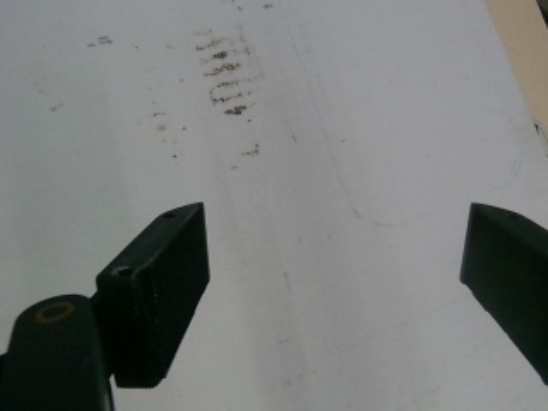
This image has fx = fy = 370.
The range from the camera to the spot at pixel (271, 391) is 10 inches.
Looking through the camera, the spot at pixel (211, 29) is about 11 inches away.
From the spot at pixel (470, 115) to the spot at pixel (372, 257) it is 6 inches.
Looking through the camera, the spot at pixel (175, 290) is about 3 inches away.
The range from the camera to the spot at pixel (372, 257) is 11 inches.
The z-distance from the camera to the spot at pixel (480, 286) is 4 inches.
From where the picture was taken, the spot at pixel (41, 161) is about 10 inches away.
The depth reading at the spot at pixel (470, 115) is 13 inches.
